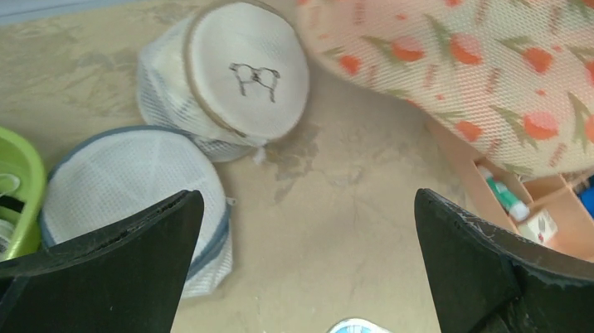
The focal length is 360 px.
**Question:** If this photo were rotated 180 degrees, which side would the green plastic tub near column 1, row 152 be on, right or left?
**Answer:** Right.

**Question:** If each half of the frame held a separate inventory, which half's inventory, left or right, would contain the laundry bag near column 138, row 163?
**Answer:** Left.

